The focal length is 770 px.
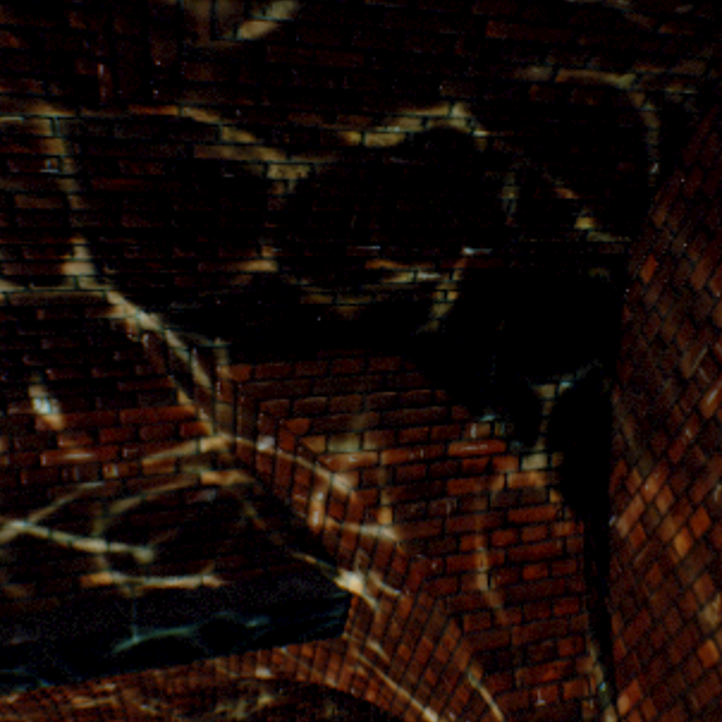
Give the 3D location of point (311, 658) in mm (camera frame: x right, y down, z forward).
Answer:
(-252, 1813, 5211)

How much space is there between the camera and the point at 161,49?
2.19 meters

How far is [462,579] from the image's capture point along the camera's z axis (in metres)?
3.81

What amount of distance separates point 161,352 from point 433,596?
5.65 ft

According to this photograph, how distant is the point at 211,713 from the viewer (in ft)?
22.0

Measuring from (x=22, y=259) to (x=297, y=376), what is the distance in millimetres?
1123

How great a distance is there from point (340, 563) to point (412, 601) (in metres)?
0.42

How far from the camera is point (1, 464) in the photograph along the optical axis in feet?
11.6

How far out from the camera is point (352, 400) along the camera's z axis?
3.47 metres

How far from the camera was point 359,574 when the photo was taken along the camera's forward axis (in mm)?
4153

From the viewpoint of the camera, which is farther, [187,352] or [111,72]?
[187,352]

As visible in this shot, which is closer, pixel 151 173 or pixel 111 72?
pixel 111 72

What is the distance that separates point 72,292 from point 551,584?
2579 mm

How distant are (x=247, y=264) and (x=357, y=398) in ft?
2.73

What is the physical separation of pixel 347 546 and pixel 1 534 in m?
1.52

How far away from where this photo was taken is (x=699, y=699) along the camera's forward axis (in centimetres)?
300

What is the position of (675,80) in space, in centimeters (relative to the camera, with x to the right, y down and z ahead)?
(109, -97, 242)

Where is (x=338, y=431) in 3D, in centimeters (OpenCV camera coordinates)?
(-7, 29, 353)

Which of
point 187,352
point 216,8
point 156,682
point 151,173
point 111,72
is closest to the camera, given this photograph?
point 216,8

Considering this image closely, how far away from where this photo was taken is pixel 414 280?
3.18 metres

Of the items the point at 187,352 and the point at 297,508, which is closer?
the point at 187,352

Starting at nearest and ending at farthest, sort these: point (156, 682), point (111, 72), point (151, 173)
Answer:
point (111, 72), point (151, 173), point (156, 682)

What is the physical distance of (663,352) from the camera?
9.97 feet
